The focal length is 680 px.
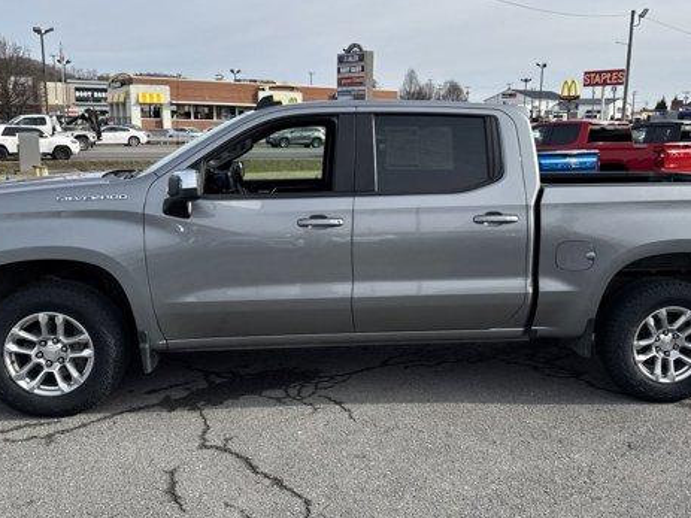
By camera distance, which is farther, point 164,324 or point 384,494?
point 164,324

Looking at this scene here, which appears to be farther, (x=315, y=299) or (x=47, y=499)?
(x=315, y=299)

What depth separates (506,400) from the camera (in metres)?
4.42

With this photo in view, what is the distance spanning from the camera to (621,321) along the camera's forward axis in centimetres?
428

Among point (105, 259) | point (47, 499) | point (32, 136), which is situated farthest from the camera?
point (32, 136)

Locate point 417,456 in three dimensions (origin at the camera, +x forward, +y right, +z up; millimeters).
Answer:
(3690, 384, -1053)

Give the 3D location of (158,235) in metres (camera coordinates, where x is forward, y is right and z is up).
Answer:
(4.01, -1.09, 0.14)

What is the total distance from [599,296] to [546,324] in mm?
365

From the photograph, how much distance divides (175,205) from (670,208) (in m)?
3.00

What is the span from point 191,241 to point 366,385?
5.15 feet

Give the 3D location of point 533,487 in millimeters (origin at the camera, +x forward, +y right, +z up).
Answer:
(3369, 922, -1117)

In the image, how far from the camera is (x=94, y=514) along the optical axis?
318cm

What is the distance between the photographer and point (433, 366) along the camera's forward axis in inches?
199

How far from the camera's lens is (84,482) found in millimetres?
3441

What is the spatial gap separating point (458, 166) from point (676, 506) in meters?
2.16

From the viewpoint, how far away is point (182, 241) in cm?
401

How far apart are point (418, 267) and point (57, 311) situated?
7.03 feet

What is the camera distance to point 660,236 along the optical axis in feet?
13.6

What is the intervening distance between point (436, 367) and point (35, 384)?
2.66 meters

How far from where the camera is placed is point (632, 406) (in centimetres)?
433

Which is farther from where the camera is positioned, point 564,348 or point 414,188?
point 564,348

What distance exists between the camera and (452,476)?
3.47m

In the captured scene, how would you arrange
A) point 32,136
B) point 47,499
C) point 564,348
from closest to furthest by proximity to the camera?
1. point 47,499
2. point 564,348
3. point 32,136
